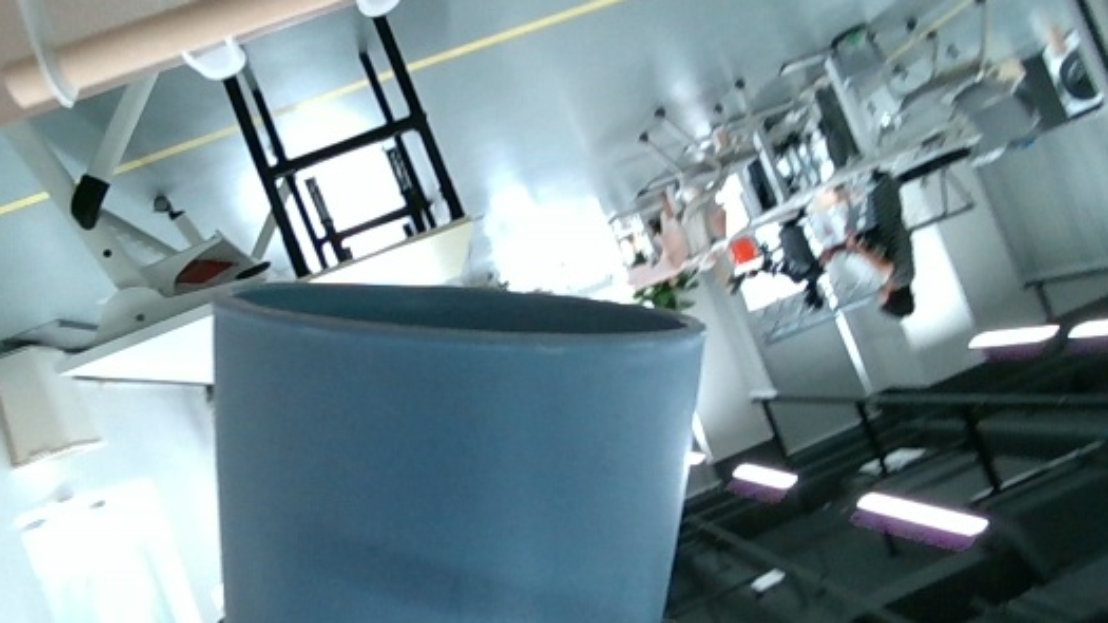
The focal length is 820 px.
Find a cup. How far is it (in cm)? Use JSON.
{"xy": [454, 543], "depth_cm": 10.4}
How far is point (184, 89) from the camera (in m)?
2.390
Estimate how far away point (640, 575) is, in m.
0.118
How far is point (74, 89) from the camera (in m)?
0.260
